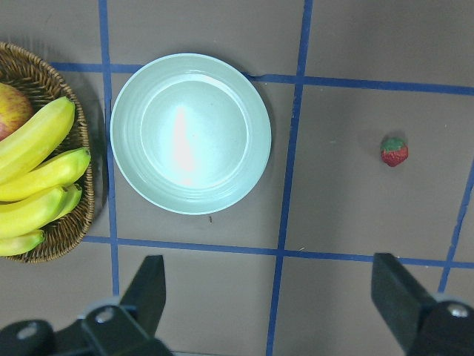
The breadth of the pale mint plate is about 20 cm.
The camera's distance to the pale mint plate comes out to 44 cm.
